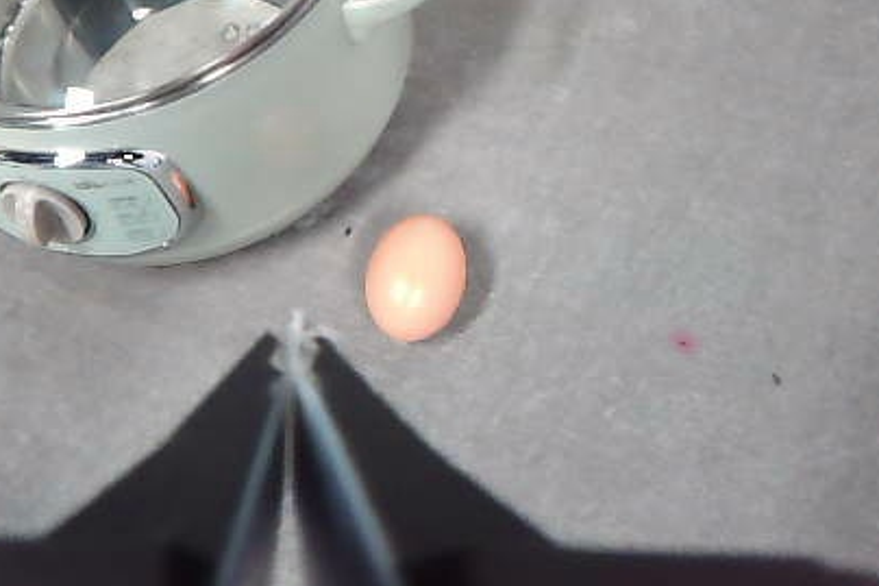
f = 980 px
Q: Fingertips to the egg, what's the distance?
A: roughly 28.7 cm
